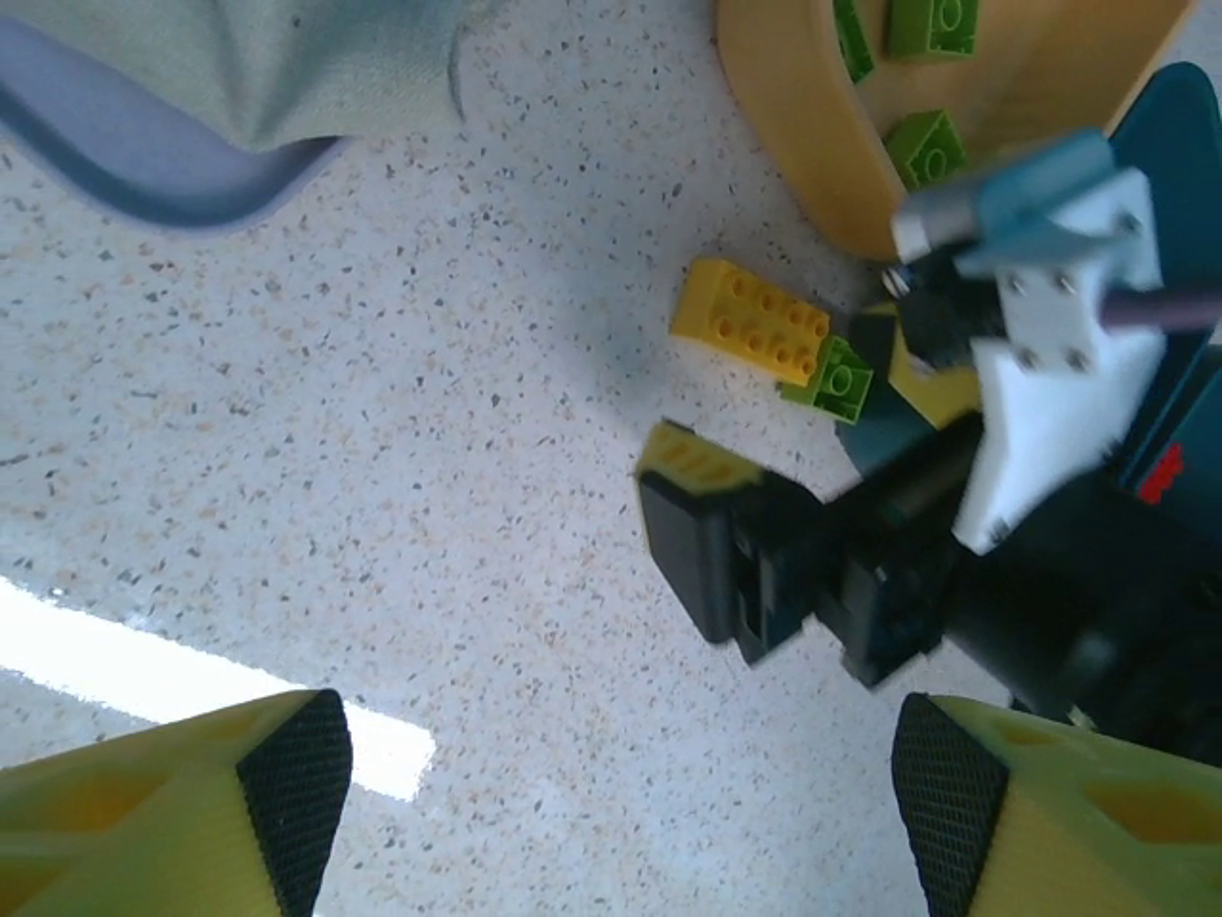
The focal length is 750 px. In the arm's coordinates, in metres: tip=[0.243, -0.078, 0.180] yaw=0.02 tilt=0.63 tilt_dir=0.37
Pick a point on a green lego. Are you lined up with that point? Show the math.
Green lego: at (837, 390)
Going straight down, the gripper lands at: (314, 447)
Offset right in the image ≈ 0.212 m
Offset up in the image ≈ -0.001 m
Image right, in the arm's axes = (cos(yaw), sin(yaw)) = (cos(0.02), sin(0.02)) = (1.000, 0.020)
Image up, in the arm's axes = (-sin(yaw), cos(yaw)) = (-0.020, 1.000)
Move = offset right · image right + offset up · image up = 0.212 · (1.000, 0.020) + (-0.001) · (-0.020, 1.000) = (0.212, 0.003) m
Goal = tip + move = (0.243, -0.078) + (0.212, 0.003) = (0.455, -0.075) m
Length of the move = √(0.212² + 0.003²) = 0.212 m
Lined up (within 0.02 m)? 0.212 ≥ 0.02, so no
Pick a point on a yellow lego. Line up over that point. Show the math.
Yellow lego: at (732, 310)
Going straight down, the gripper lands at: (314, 447)
Offset right in the image ≈ 0.151 m
Offset up in the image ≈ 0.036 m
Image right, in the arm's axes = (cos(yaw), sin(yaw)) = (cos(0.02), sin(0.02)) = (1.000, 0.020)
Image up, in the arm's axes = (-sin(yaw), cos(yaw)) = (-0.020, 1.000)
Move = offset right · image right + offset up · image up = 0.151 · (1.000, 0.020) + 0.036 · (-0.020, 1.000) = (0.150, 0.039) m
Goal = tip + move = (0.243, -0.078) + (0.150, 0.039) = (0.393, -0.039) m
Length of the move = √(0.150² + 0.039²) = 0.155 m
Lined up already (within 0.02 m)? 0.155 ≥ 0.02, so no
